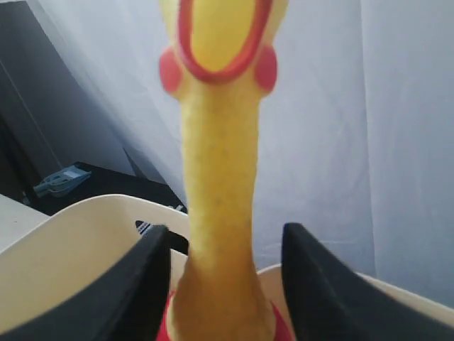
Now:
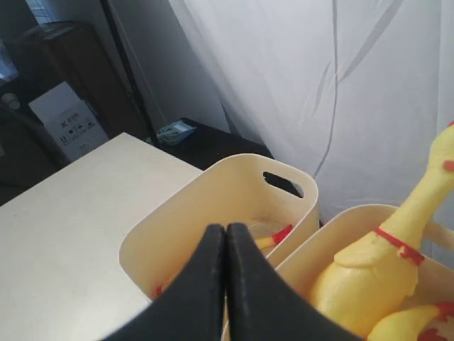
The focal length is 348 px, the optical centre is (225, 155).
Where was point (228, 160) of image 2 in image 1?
[79, 206]
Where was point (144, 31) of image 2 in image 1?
[23, 63]
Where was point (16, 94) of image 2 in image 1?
out of view
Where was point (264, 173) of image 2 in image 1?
[138, 223]
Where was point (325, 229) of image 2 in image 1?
hidden
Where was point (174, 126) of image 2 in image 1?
[64, 172]
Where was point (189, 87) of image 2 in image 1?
[82, 125]
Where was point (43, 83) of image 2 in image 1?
out of view
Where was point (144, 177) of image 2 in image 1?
out of view
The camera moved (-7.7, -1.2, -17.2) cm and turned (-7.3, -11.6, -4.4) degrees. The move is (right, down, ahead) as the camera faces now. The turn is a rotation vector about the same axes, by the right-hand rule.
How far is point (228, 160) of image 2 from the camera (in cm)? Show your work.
Match in image 1: (79, 206)
Lens distortion: small
Corrected for the turn = (79, 206) rotated by (7.3, 11.6, 4.4) degrees = (156, 152)
Parallax in x = 156 - 228 = -72 px
Pixels from centre = 156 - 225 = -69 px
Depth = (focal length * move right - pixels from centre * move ahead) / parallax = (348 * (-7.7) - (-69) * (-17.2)) / (-72) = (-2679.6 - 1186.8) / (-72) = -3866.4 / (-72) = 53.7 cm
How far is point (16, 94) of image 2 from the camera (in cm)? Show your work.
Match in image 1: out of view, so can't triangulate
Depth by eye ~ 193.7 cm
